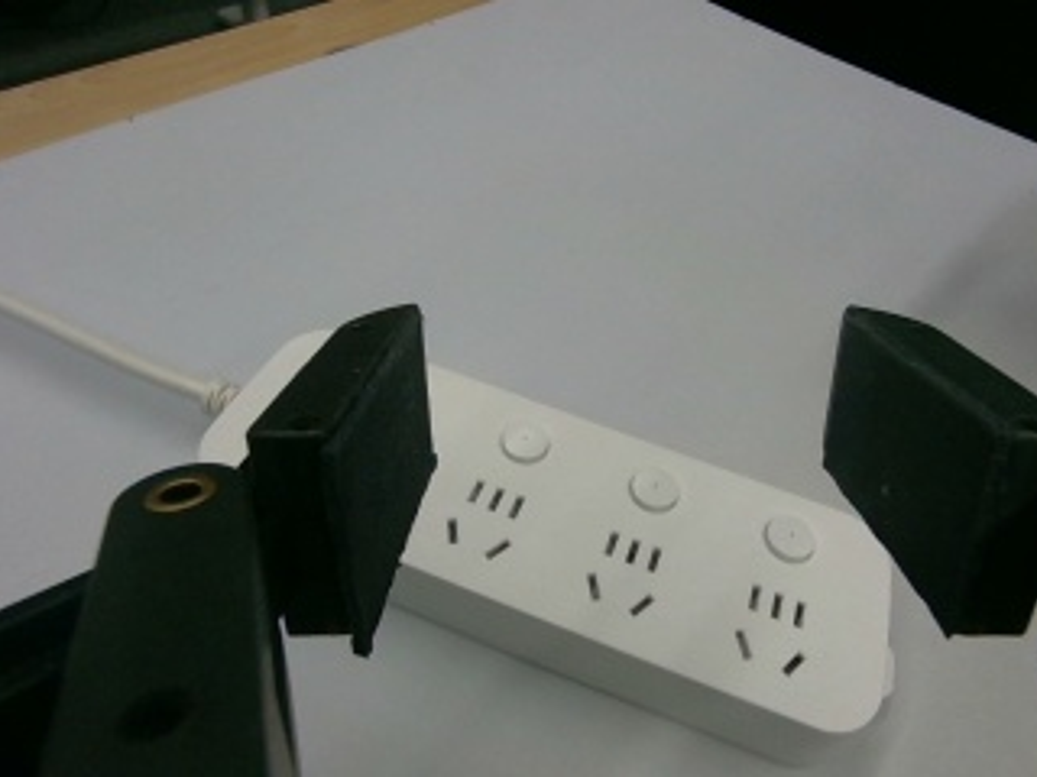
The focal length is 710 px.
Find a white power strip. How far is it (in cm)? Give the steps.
Pixel: (649, 574)
Opposite edges: (601, 689), (686, 458)
Size in pixels = √((686 − 601)² + (689 − 458)²) = 246 px
True size ≈ 7.2 cm
Distance = focal length × true size ÷ size in pixels = 710 × 7.2 ÷ 246 = 20.8 cm
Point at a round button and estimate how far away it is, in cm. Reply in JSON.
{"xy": [789, 529], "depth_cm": 20.8}
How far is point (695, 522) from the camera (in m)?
0.21
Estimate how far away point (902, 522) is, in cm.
9.1
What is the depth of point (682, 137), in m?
0.41
